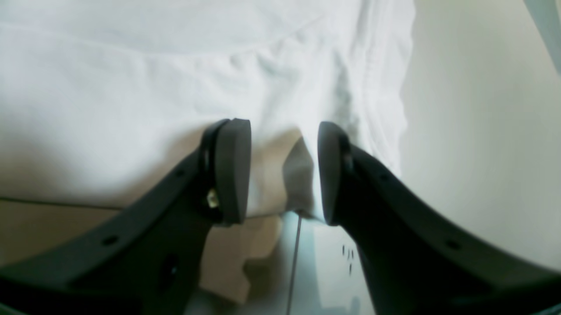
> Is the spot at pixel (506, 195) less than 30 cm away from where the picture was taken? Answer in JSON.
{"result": true}
